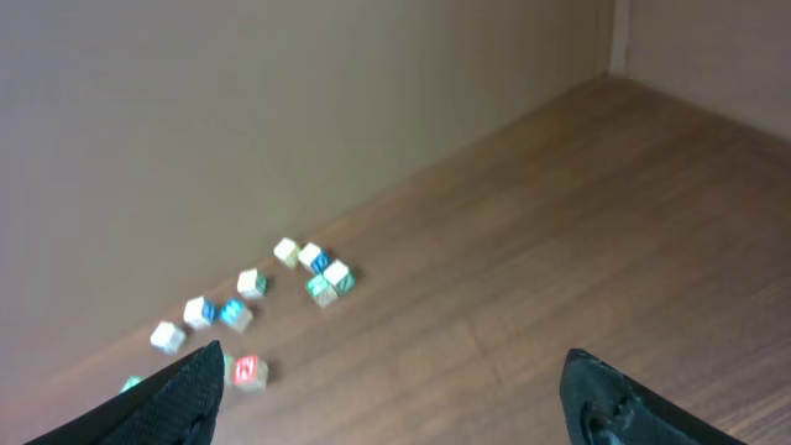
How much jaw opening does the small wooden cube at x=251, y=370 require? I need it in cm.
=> I'd say 4.1 cm.
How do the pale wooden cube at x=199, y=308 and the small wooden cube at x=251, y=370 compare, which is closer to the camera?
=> The small wooden cube, it seems.
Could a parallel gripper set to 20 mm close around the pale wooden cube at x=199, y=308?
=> No
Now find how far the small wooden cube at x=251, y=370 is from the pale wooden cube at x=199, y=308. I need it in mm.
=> I'd say 164 mm.
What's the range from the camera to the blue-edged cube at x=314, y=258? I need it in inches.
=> 23.7 in or so.
